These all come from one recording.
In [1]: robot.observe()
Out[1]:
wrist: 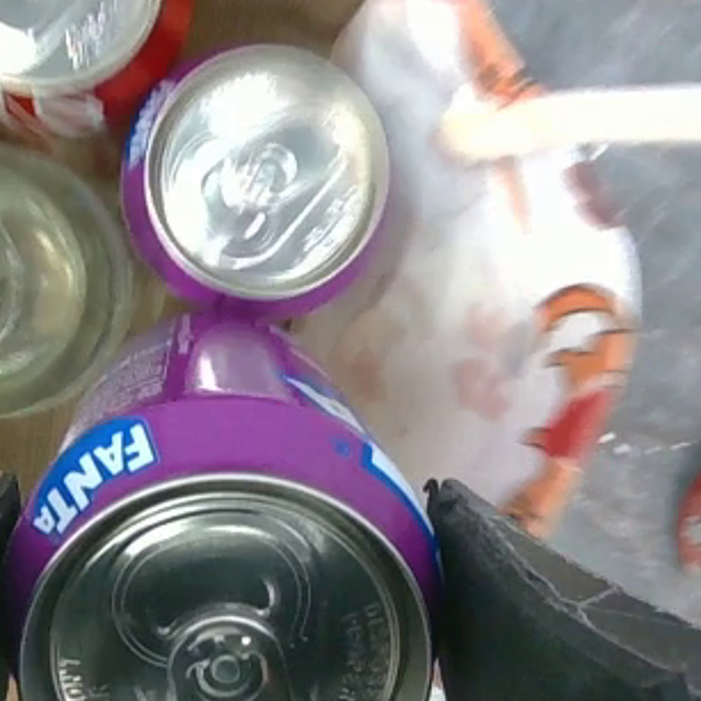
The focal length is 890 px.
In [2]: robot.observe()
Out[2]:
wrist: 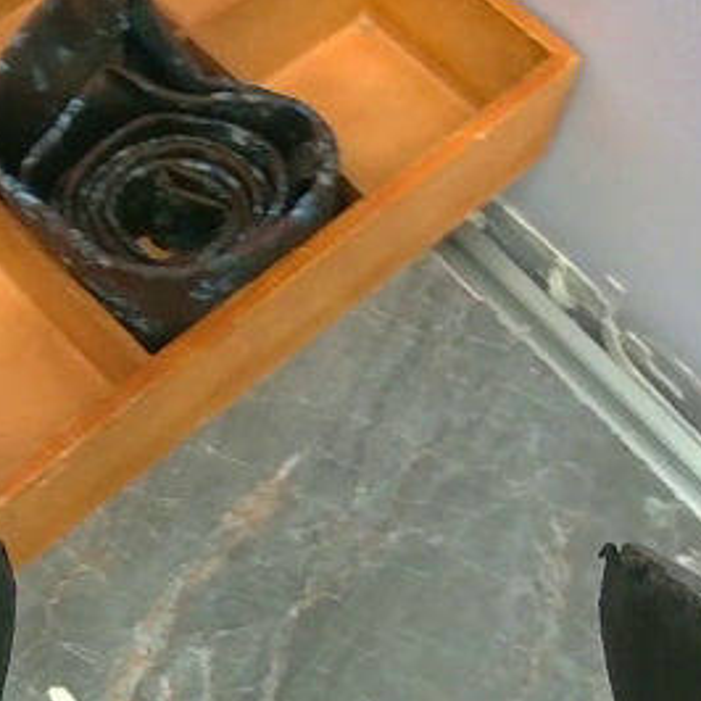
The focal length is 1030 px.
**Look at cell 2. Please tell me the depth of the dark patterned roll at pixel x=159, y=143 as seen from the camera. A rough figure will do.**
31 cm.

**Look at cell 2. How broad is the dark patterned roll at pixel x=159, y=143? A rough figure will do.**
9 cm.

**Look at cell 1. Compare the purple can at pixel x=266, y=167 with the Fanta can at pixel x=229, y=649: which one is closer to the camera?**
The Fanta can.

